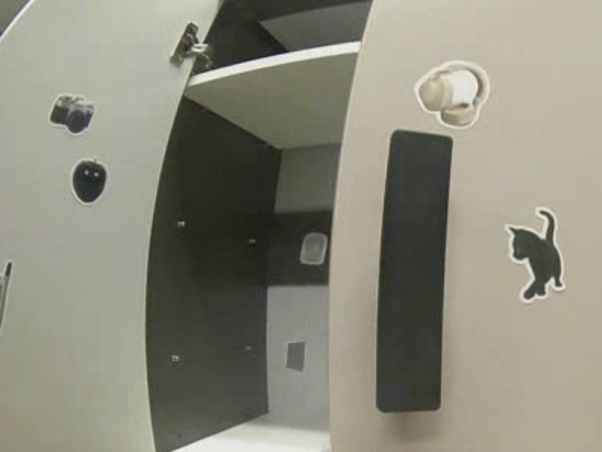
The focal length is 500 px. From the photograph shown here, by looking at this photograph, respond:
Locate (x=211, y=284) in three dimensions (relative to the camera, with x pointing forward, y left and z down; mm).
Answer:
(615, 116, 76)

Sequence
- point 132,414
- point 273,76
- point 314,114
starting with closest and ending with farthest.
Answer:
point 132,414, point 273,76, point 314,114

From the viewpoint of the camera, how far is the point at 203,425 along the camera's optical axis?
0.552m

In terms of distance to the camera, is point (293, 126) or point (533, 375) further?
point (293, 126)

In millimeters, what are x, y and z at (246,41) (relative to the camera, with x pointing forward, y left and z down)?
(653, 104, -298)

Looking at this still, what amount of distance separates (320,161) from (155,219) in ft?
1.153

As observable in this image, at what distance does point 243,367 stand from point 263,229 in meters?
0.234

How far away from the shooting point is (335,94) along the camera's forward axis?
599 mm

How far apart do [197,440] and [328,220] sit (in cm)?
40.6

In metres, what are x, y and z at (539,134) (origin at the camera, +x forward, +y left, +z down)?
(0.309, -0.156, -0.080)

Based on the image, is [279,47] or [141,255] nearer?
[141,255]

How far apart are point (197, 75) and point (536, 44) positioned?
0.371m

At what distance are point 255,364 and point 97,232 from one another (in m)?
0.381

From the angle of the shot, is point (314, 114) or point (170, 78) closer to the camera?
point (170, 78)

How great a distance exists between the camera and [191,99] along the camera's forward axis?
1.872 feet

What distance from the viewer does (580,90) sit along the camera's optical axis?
0.319 meters

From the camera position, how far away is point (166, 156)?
1.738 feet

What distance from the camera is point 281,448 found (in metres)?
0.514

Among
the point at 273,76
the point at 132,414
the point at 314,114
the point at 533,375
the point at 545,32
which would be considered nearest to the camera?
the point at 533,375

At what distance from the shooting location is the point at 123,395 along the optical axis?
426 mm

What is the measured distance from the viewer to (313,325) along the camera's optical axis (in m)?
0.728

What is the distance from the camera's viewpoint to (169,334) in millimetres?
519

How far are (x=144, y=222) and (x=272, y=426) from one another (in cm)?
36.4
